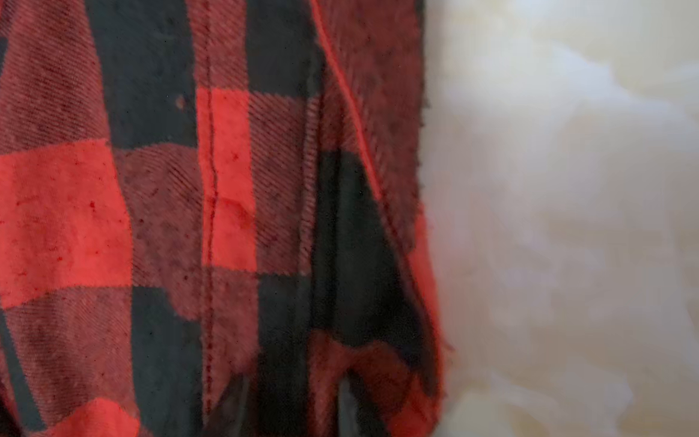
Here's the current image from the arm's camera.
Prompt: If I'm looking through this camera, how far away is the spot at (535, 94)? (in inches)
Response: ~3.0 in

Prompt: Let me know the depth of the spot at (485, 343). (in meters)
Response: ~0.089 m

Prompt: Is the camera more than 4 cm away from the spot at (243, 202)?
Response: yes

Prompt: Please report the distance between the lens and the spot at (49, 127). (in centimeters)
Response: ~9.9 cm

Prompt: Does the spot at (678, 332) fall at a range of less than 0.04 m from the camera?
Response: no

